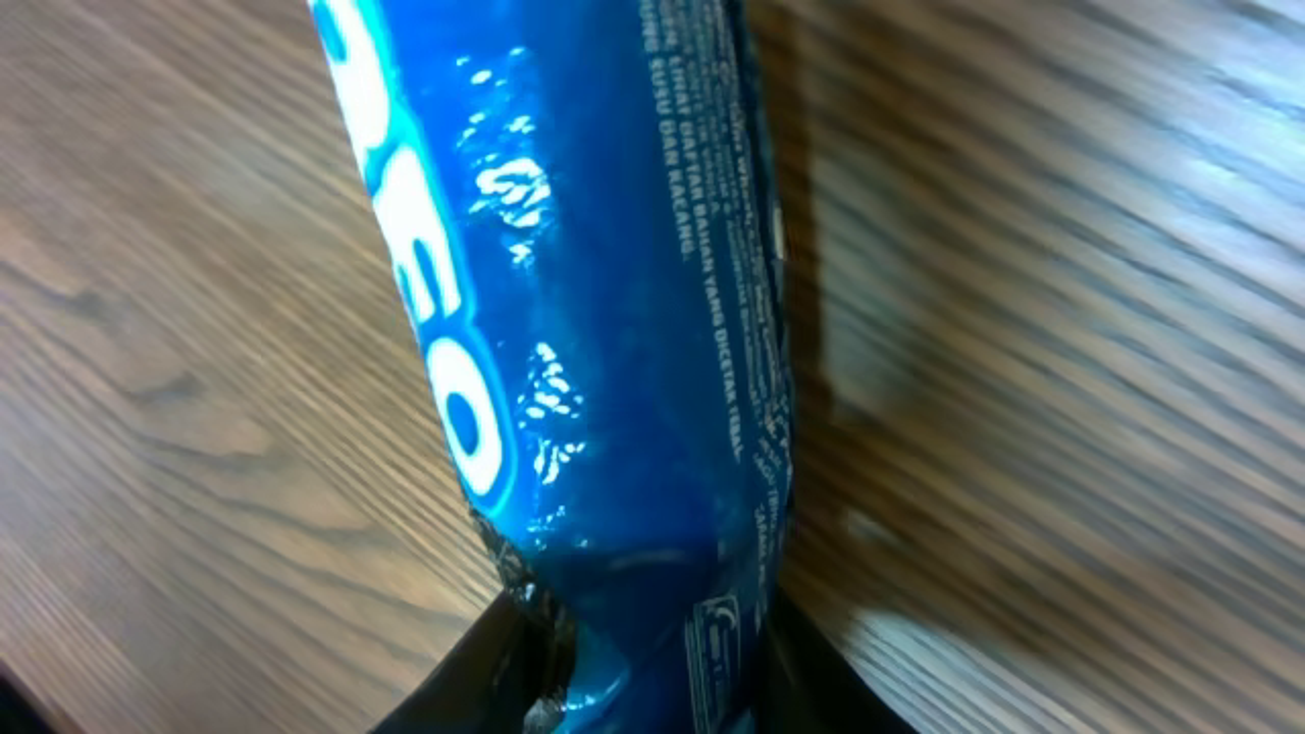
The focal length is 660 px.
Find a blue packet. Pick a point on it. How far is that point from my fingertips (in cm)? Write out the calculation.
Where the fingertips would meet: pixel (645, 607), depth ≈ 9.5 cm
Blue packet: pixel (555, 123), depth ≈ 5.7 cm
Ahead = object depth − fingertip depth = 5.7 − 9.5 = -3.8 cm
Right of the fingertips ≈ -0.8 cm
Down from the fingertips ≈ -5.6 cm
Distance = √(ahead² + right² + down²) = √((-3.8)² + (-0.8)² + (-5.6)²) = 6.8 cm
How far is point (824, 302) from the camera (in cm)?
9.0
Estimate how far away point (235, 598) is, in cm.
17.0
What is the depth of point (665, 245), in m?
0.061
